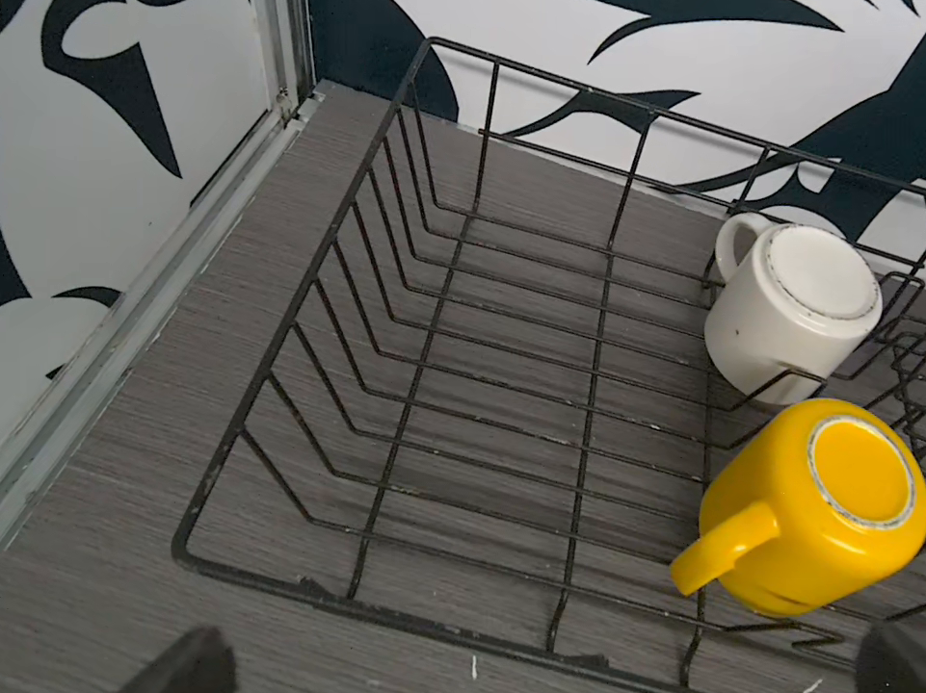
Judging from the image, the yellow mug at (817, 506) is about 11cm long.
